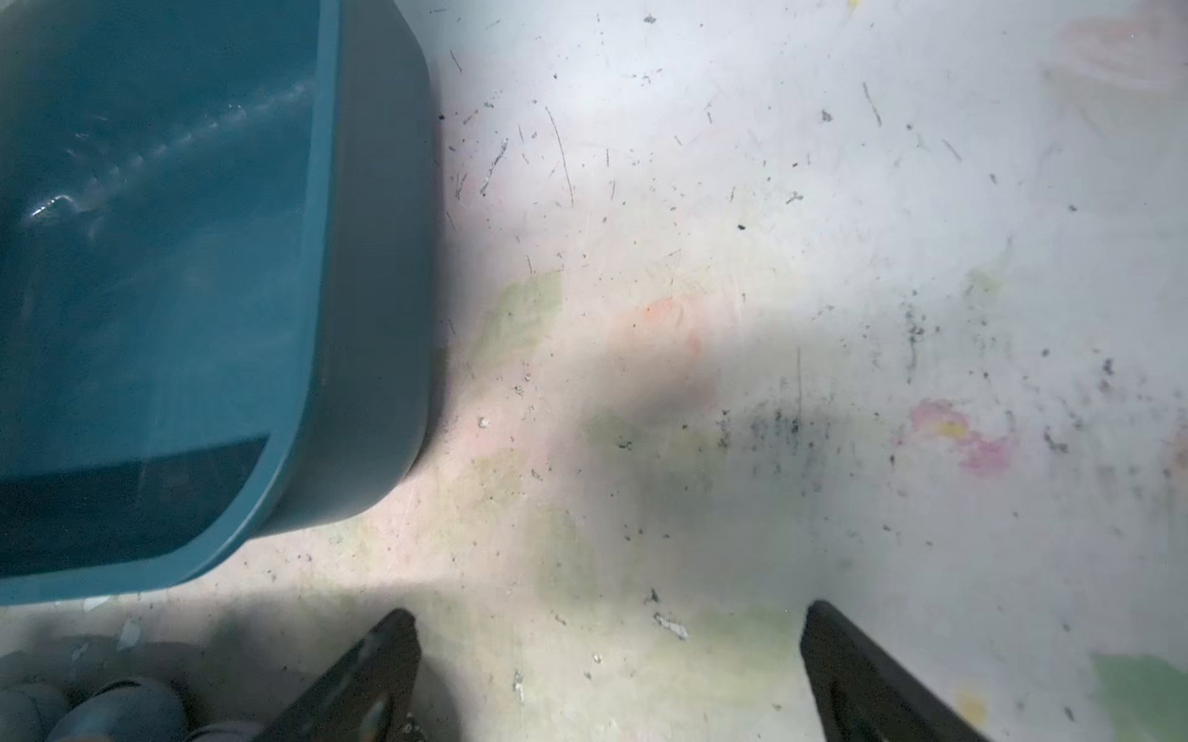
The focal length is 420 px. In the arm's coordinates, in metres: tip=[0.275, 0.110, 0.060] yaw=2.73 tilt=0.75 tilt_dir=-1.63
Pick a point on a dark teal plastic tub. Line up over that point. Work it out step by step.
Dark teal plastic tub: at (216, 135)
Going straight down, the gripper lands at: (643, 574)
Error right in the image ≈ -0.255 m
Error up in the image ≈ 0.216 m
Image right, in the arm's axes = (cos(yaw), sin(yaw)) = (cos(2.73), sin(2.73)) = (-0.916, 0.400)
Image up, in the arm's axes = (-sin(yaw), cos(yaw)) = (-0.400, -0.916)
Move = error right × image right + error up × image up = -0.255 × (-0.916, 0.400) + 0.216 × (-0.400, -0.916) = (0.147, -0.300) m
Target = tip + move = (0.275, 0.110) + (0.147, -0.300) = (0.422, -0.190) m
Distance to move = √(0.147² + (-0.300)²) = 0.334 m
Lined up to begin with (within 0.02 m)? 0.334 ≥ 0.02, so no
